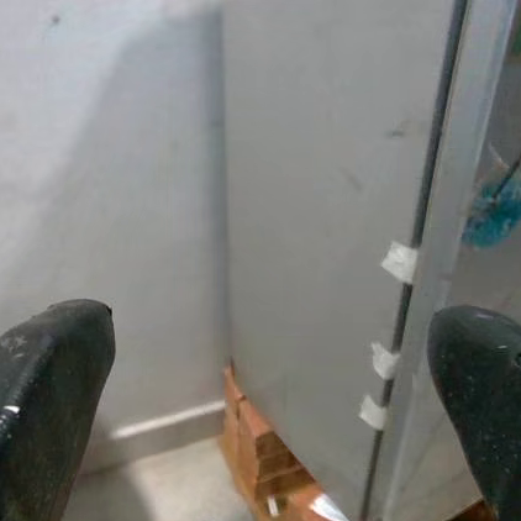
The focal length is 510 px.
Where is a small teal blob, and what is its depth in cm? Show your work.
Pixel: (496, 215)
Edges: (478, 248), (513, 177)
Apparent size = √((513 − 478)² + (248 − 177)²) = 79 px
Real size ≈ 6.7 cm
Depth = focal length × real size ÷ apparent size = 510 × 6.7 ÷ 79 = 43.3 cm
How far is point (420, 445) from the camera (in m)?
0.582
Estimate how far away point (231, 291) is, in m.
0.891
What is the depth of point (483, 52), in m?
0.372
